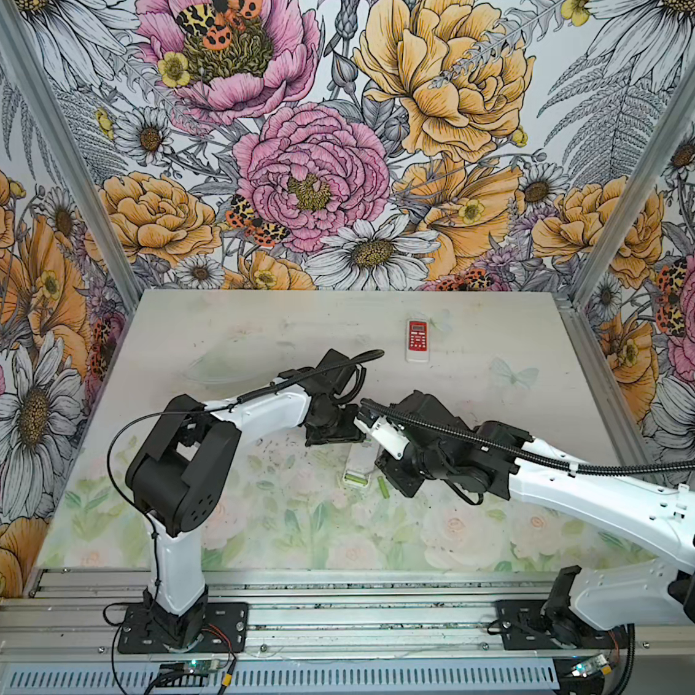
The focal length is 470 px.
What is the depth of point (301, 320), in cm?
120.2
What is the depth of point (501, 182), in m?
1.021
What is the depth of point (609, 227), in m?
1.100
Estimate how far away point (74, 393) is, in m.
0.999
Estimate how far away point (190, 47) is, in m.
0.824
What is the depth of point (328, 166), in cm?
99.4
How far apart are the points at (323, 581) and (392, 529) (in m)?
0.151
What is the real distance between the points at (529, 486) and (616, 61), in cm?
79.6
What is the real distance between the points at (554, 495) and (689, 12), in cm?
85.5
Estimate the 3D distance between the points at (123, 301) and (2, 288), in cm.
45.4
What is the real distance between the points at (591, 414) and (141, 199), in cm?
111.0
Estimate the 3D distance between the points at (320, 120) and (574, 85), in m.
0.482
